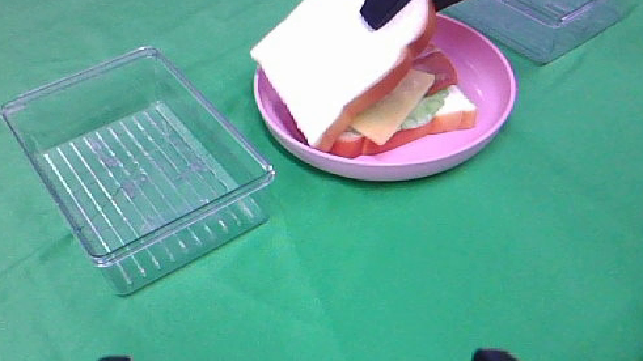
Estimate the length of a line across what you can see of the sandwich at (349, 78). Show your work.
Physical span ≈ 12.3 cm
Edge pixels: (291, 116), (435, 25)
Span in pixels = √((435 - 291)² + (116 - 25)²) = 170 px
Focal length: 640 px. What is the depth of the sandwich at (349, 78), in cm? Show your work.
Distance from the camera = focal length × physical span / span in pixels = 640 × 12.3 / 170 = 46.3 cm
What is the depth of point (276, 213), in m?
0.477
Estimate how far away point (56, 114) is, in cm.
52.5
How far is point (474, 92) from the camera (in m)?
0.544
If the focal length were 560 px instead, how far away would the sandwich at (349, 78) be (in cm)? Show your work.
Distance from the camera = focal length × physical span / span in pixels = 560 × 12.3 / 170 = 40.5 cm
